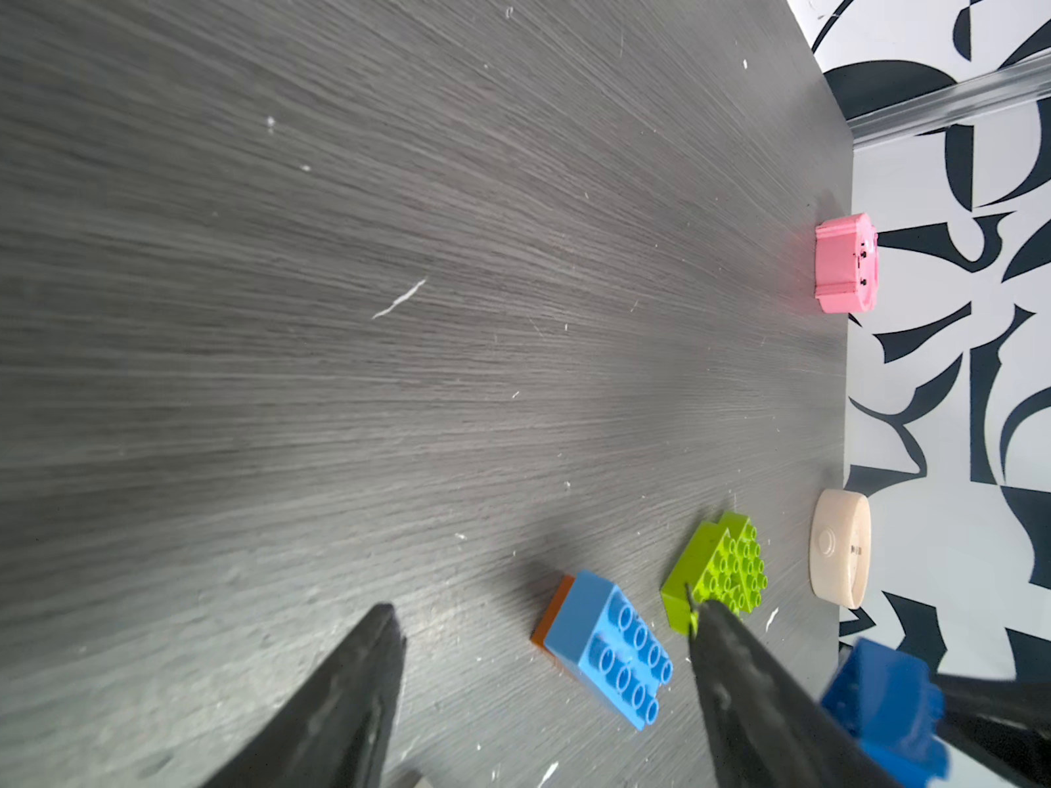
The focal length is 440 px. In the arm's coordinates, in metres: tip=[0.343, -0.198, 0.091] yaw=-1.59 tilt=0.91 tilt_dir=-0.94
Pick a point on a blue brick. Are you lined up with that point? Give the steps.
Blue brick: pixel (600, 638)
Where the gripper would land, going straight down: (382, 547)
Error right in the picture: about 0.066 m
Error up in the picture: about -0.039 m
Picture right, in the arm's axes = (cos(yaw), sin(yaw)) = (cos(-1.59), sin(-1.59)) = (-0.019, -1.000)
Picture up, in the arm's axes = (-sin(yaw), cos(yaw)) = (1.000, -0.019)
Move = error right * picture right + error up * picture up = 0.066 * (-0.019, -1.000) + (-0.039) * (1.000, -0.019) = (-0.040, -0.065) m
New position = tip + move = (0.343, -0.198) + (-0.040, -0.065) = (0.303, -0.263) m
Length of the move = sqrt((-0.040)^2 + (-0.065)^2) = 0.076 m
Lined up (within 0.02 m)? 0.076 >= 0.02, so no
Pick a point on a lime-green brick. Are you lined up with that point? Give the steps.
Lime-green brick: pixel (718, 567)
Where the gripper would land, going straight down: (382, 547)
Error right in the picture: about 0.213 m
Error up in the picture: about -0.058 m
Picture right, in the arm's axes = (cos(yaw), sin(yaw)) = (cos(-1.59), sin(-1.59)) = (-0.019, -1.000)
Picture up, in the arm's axes = (-sin(yaw), cos(yaw)) = (1.000, -0.019)
Move = error right * picture right + error up * picture up = 0.213 * (-0.019, -1.000) + (-0.058) * (1.000, -0.019) = (-0.062, -0.212) m
New position = tip + move = (0.343, -0.198) + (-0.062, -0.212) = (0.281, -0.410) m
Length of the move = sqrt((-0.062)^2 + (-0.212)^2) = 0.221 m
Lined up (within 0.02 m)? 0.221 >= 0.02, so no
